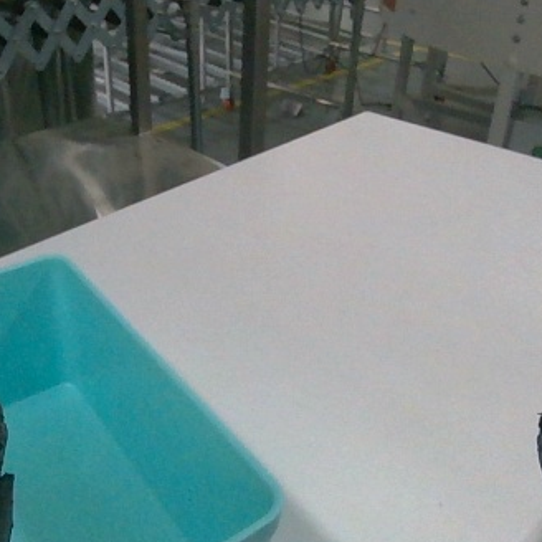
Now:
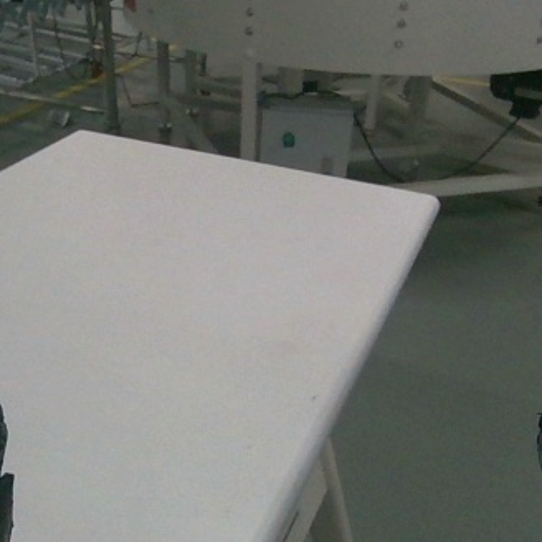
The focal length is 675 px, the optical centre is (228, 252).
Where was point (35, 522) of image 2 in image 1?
[370, 421]
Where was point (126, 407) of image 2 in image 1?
[439, 349]
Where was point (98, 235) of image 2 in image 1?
[393, 204]
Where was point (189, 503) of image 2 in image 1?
[509, 437]
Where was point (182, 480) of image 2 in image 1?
[501, 417]
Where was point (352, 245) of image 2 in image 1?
out of view
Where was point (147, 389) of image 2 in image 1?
[458, 338]
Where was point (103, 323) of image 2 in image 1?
[408, 277]
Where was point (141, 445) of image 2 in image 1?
[458, 382]
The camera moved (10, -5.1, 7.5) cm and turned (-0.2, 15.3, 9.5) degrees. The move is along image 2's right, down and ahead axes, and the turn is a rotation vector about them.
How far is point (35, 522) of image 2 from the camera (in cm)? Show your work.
Same point in image 1: (370, 421)
Lens distortion: small
Corrected for the turn = (370, 421) rotated by (0.2, -15.3, -9.5) degrees = (213, 404)
Disparity in x = 213 - 35 = 178 px
Pixels from centre = 213 - 228 = -15 px
Depth = (focal length * move right - pixels from centre * move ahead) / disparity = (675 * 10 - (-15) * 7.5) / 178 = (6750 - (-112.5)) / 178 = 6862.5 / 178 = 38.6 cm
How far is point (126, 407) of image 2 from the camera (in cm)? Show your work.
Same point in image 1: (439, 349)
Lens distortion: small
Corrected for the turn = (439, 349) rotated by (0.2, -15.3, -9.5) degrees = (265, 322)
Disparity in x = 265 - 126 = 139 px
Pixels from centre = 265 - 228 = 37 px
Depth = (focal length * move right - pixels from centre * move ahead) / disparity = (675 * 10 - 37 * 7.5) / 139 = (6750 - 277.5) / 139 = 6472.5 / 139 = 46.6 cm
